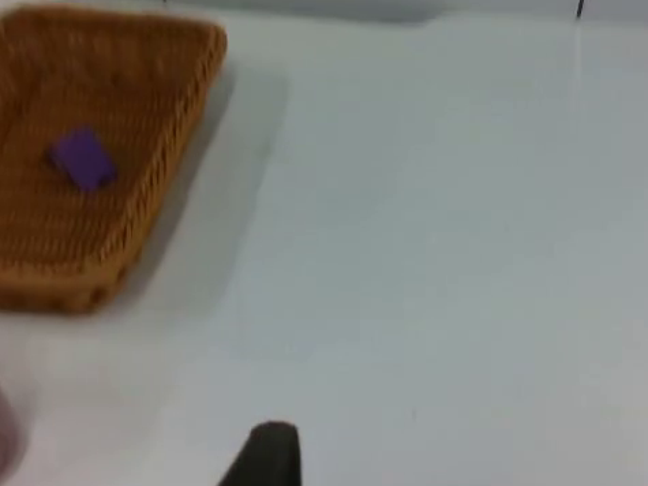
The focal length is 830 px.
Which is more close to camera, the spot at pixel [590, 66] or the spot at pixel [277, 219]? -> the spot at pixel [277, 219]
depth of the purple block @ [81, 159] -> 619 mm
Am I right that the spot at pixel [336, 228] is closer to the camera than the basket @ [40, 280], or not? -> nope
